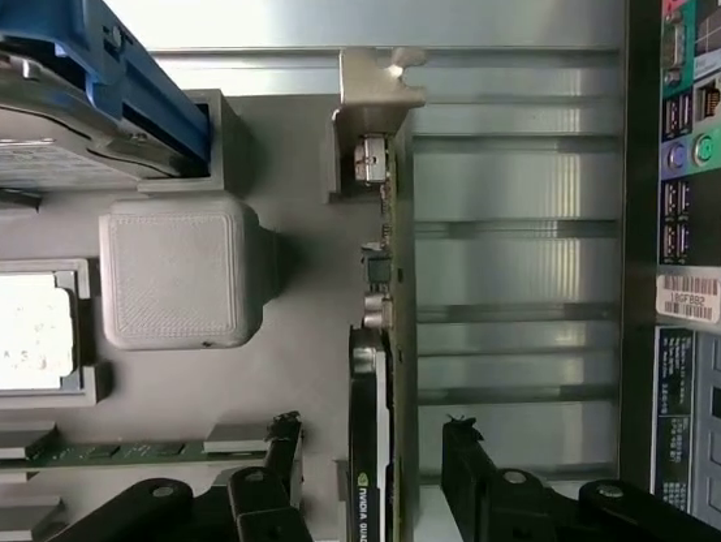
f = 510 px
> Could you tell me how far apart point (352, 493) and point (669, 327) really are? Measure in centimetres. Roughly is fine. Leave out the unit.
16
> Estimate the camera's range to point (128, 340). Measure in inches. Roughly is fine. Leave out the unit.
4
